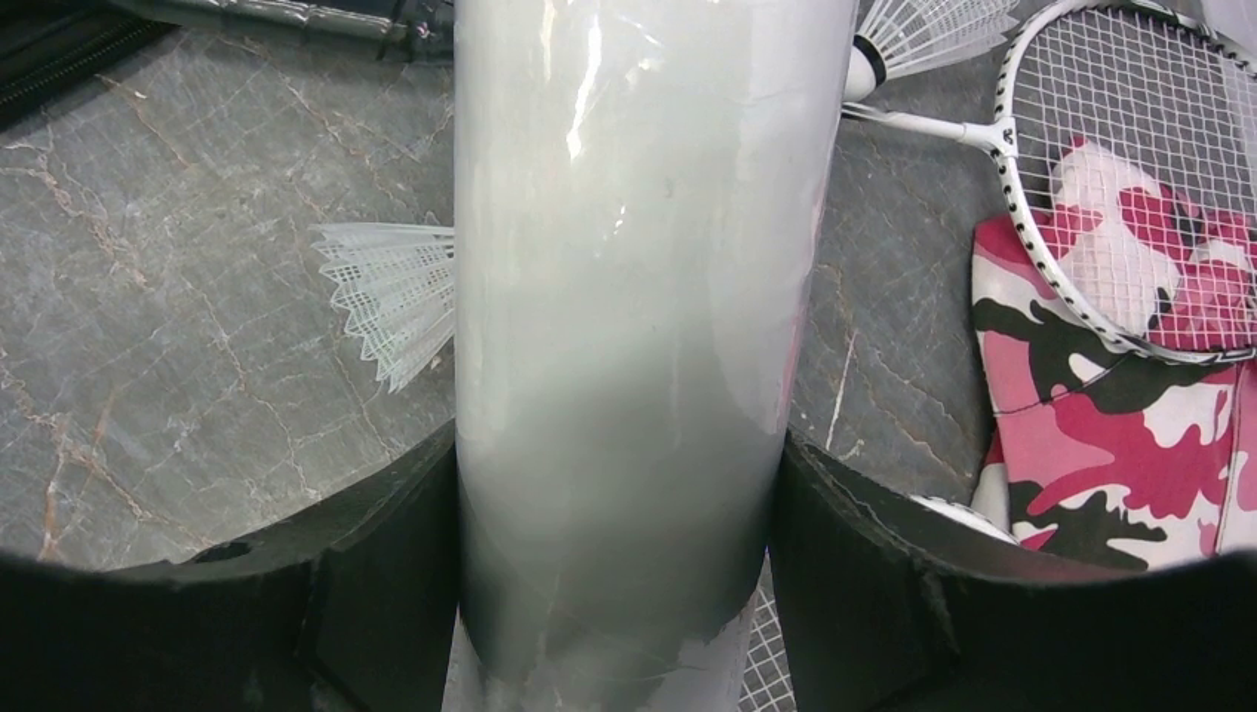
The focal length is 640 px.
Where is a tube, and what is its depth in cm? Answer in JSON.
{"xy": [648, 107], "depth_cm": 8.3}
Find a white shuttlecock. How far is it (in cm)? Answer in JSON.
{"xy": [390, 260], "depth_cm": 25.2}
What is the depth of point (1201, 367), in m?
0.33
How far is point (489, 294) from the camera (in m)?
0.10
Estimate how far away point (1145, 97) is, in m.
0.35
